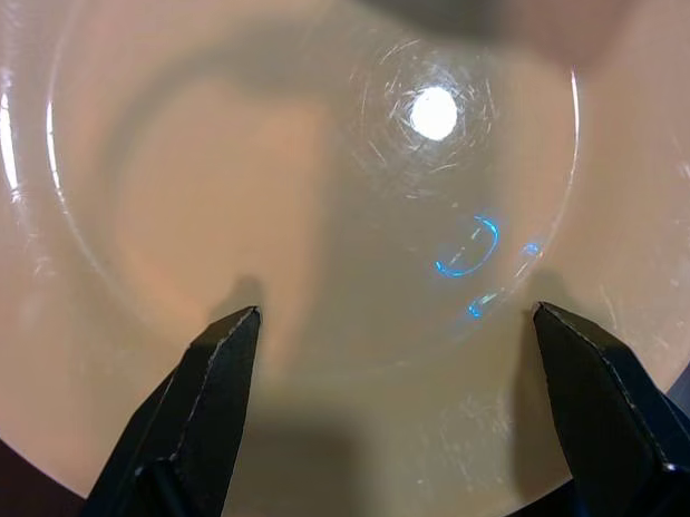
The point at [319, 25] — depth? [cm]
10.7
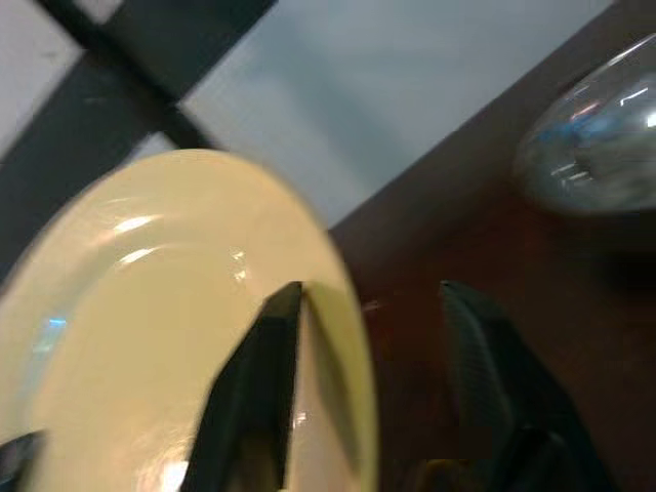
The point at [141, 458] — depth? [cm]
13.6
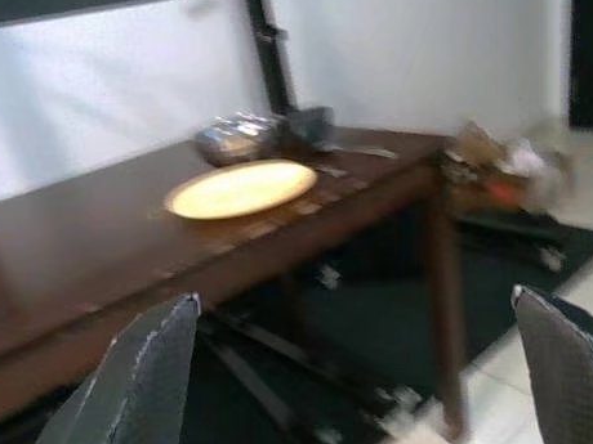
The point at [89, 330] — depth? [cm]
52.1
